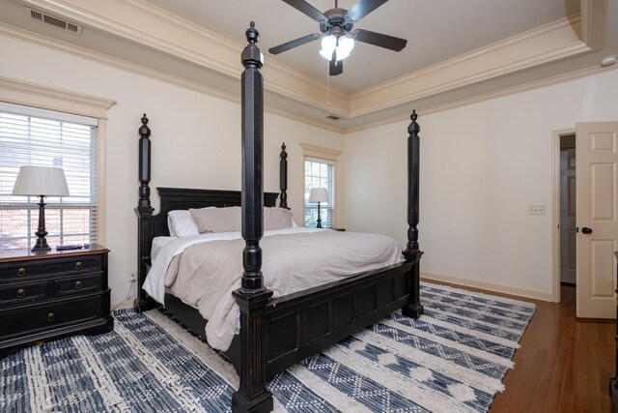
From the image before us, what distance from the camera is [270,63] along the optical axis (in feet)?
12.7

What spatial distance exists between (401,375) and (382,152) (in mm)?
3964

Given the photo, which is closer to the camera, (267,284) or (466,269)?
(267,284)

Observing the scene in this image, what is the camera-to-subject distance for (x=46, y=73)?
2807 mm

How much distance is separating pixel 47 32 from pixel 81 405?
3.12 meters

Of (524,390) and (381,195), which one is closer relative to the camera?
(524,390)

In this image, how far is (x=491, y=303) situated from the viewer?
3.50 meters

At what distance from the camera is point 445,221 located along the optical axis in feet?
14.8

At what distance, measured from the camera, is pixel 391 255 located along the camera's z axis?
2.97m

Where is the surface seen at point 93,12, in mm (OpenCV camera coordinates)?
(-1871, -1683, 2541)

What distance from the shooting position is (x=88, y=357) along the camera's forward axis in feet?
7.34

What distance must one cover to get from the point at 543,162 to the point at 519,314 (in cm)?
191

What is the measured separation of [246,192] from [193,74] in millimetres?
2637

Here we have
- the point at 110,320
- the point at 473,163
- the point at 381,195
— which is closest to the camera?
the point at 110,320

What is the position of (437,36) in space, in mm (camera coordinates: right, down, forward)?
(1462, -1927, 3322)

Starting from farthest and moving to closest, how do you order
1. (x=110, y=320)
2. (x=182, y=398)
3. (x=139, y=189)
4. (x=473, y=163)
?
1. (x=473, y=163)
2. (x=139, y=189)
3. (x=110, y=320)
4. (x=182, y=398)

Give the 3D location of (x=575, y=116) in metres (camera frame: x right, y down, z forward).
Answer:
(3.16, -1.07, 3.48)

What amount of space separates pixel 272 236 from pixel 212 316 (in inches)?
53.8

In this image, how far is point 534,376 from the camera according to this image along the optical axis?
2025 millimetres

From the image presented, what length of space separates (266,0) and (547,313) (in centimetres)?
434

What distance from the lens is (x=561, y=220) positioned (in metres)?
4.61

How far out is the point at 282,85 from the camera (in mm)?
4020

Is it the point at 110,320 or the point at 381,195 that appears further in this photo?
the point at 381,195
